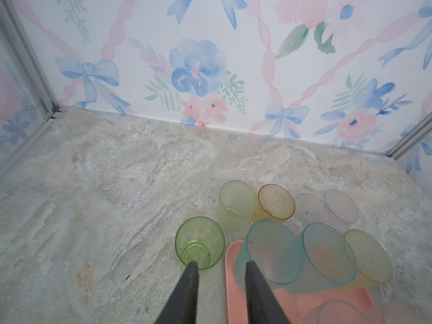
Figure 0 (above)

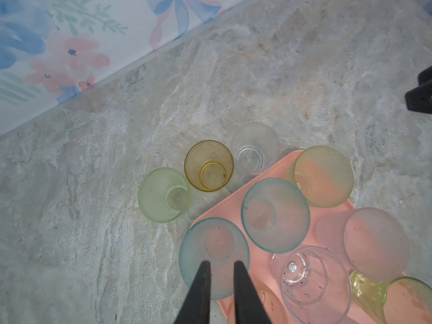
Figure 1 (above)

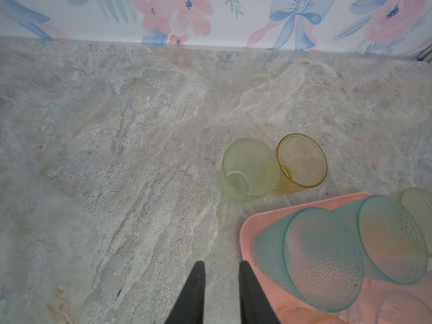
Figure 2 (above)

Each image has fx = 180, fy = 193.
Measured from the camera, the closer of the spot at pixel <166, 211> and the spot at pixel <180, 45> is the spot at pixel <166, 211>.
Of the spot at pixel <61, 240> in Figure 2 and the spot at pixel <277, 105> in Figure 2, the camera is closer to the spot at pixel <61, 240> in Figure 2.
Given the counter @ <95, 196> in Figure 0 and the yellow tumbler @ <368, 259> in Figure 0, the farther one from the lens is the counter.
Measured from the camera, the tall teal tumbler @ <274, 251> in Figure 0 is 23.5 cm away.
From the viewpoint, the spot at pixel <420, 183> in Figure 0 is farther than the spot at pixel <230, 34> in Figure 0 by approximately 18.1 cm.
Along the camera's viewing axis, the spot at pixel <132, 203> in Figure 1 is 34.4 cm out.
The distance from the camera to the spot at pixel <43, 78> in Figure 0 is 49.5 cm.
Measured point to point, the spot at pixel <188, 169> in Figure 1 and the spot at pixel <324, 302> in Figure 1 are 24.7 cm apart.
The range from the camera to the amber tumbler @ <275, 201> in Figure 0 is 36.7 cm.
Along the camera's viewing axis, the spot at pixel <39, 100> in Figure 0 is 50.7 cm out.
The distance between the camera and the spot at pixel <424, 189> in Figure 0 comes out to 61.2 cm.
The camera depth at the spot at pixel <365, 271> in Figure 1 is 20.0 cm.
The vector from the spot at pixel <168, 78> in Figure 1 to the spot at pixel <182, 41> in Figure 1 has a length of 9.5 cm.
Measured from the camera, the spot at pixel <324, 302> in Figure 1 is 22.5 cm away.
